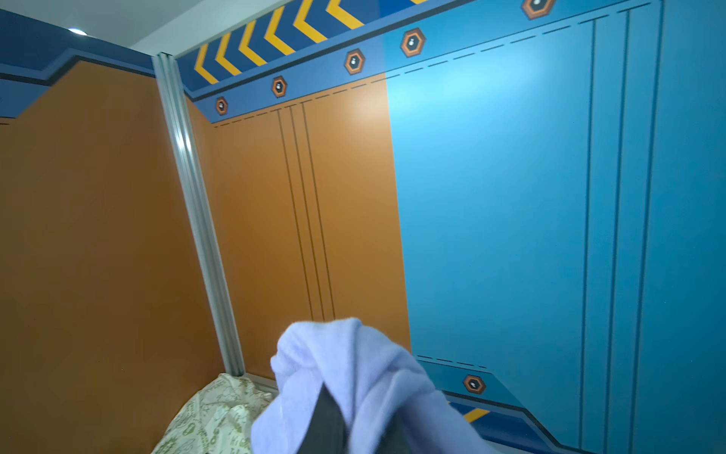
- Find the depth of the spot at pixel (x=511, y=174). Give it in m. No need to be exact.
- approx. 0.47 m
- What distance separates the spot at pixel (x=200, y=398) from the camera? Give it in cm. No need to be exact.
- approx. 73 cm
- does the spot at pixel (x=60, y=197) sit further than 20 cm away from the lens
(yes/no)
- yes
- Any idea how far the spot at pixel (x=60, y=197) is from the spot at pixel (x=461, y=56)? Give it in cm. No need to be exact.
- approx. 84 cm
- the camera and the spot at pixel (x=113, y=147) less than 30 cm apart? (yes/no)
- no
